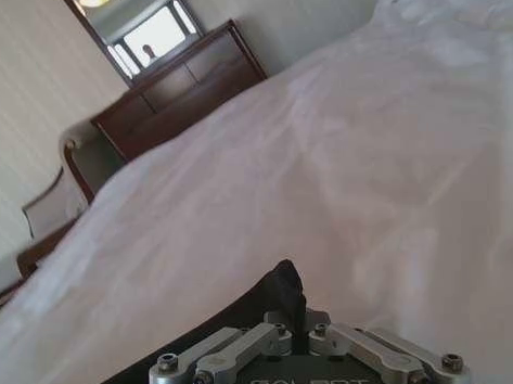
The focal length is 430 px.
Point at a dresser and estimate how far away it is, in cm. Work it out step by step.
Position in the image: (219, 66)
Edge pixels: (108, 139), (249, 47)
Span in the image = √((249 − 108)² + (139 − 47)²) = 168 px
Physical span ≈ 111.1 cm
Depth = focal length × physical span / span in the image = 430 × 111.1 / 168 = 284.4 cm
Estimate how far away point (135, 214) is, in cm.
72.5
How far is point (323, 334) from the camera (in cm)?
16.5
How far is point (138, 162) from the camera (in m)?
1.330
